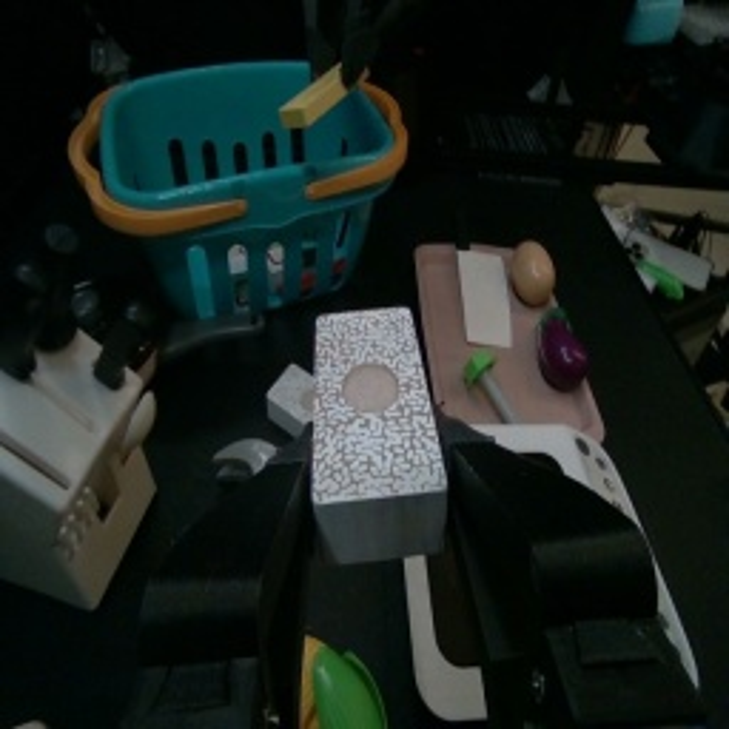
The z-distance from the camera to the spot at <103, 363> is 23.8 cm.
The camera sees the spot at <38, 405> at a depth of 22.1 cm.
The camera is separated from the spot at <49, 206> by 52.8 cm.
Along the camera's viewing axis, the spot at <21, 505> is 21.8 cm out.
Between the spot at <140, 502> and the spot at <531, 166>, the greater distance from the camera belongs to the spot at <531, 166>.
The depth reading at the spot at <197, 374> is 40.4 cm.
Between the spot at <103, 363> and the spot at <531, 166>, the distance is 61.1 cm.
